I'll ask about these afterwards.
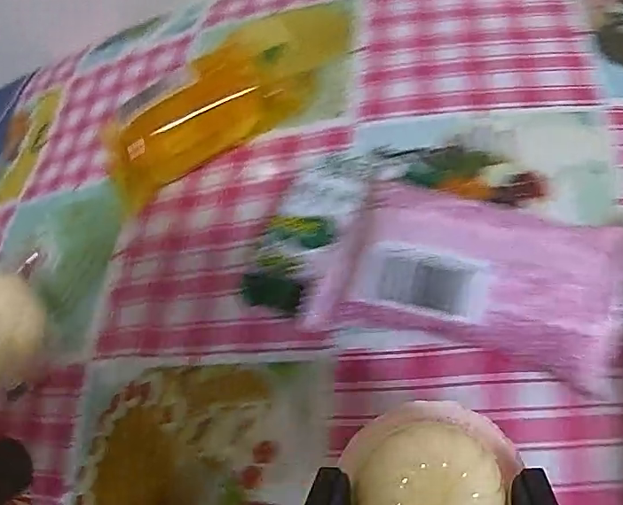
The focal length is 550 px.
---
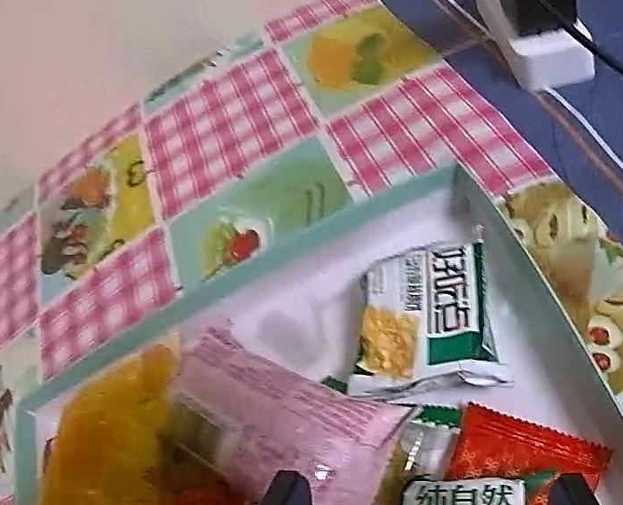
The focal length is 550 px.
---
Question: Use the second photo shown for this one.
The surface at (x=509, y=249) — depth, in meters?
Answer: 0.224 m

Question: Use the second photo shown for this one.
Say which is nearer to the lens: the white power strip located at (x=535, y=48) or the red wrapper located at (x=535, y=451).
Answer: the red wrapper

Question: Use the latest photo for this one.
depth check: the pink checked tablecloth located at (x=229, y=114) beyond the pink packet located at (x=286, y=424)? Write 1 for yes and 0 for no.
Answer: 1

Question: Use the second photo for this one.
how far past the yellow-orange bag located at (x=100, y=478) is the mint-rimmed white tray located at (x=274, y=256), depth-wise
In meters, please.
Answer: 0.109 m

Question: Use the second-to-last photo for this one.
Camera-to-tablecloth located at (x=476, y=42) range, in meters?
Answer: 0.284 m

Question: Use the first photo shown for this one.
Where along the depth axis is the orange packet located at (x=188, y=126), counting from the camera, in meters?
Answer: 0.272 m

